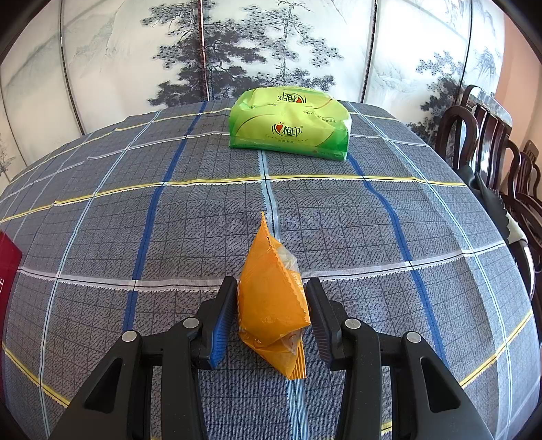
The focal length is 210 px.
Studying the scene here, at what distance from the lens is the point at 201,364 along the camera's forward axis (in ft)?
0.19

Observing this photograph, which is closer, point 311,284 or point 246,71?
point 311,284

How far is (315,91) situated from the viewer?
0.734 feet

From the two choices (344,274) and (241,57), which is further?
(241,57)

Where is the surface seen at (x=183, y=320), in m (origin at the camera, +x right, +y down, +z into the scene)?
(-0.036, 0.041, 0.075)

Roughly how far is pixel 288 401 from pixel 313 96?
0.931ft

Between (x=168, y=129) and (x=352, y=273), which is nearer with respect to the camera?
(x=352, y=273)

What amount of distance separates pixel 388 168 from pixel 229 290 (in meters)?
0.23

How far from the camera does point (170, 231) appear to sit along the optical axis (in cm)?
15.5

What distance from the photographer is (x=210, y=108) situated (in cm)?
35.2

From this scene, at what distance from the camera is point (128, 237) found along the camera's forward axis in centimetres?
15.0

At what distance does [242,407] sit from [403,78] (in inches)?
35.03

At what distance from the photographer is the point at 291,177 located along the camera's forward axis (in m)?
0.20

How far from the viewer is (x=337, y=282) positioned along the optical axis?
5.12 inches

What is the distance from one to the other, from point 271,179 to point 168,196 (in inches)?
3.88

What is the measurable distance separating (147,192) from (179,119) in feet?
0.69

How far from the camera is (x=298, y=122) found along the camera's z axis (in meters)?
0.20

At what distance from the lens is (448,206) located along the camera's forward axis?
187 mm

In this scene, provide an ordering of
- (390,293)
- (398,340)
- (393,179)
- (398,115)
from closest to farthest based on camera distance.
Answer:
1. (398,340)
2. (390,293)
3. (393,179)
4. (398,115)

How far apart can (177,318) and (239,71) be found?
579 millimetres

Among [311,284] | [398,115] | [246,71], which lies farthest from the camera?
[398,115]

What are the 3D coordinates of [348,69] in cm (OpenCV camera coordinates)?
(23.7, -46.9, 50.0)

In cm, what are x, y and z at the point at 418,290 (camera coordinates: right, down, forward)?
(10.9, 5.1, 12.2)
